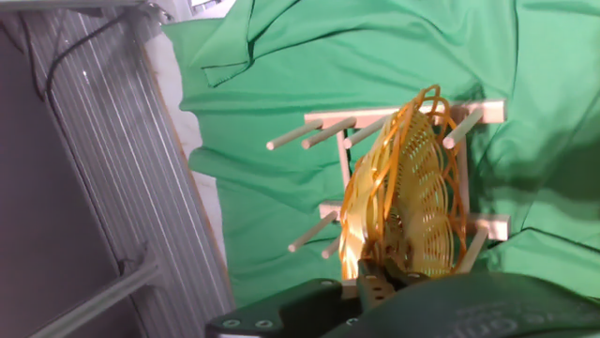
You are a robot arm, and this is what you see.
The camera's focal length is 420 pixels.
### depth of pixel x=466, y=84
I need it in cm. Tell me briefly.
Close to 39.4 cm.

### How far is pixel x=344, y=75 from pixel x=296, y=256, in cm? Tell me briefly.
About 26.5 cm apart.

### Which is nearer in depth, pixel x=492, y=47 or pixel x=344, y=75? Answer in a sentence.
Pixel x=492, y=47 sits closer.

### what is distance between pixel x=492, y=47 and pixel x=466, y=84
I need it in cm. Tell me briefly.
Straight line: 3.8 cm.

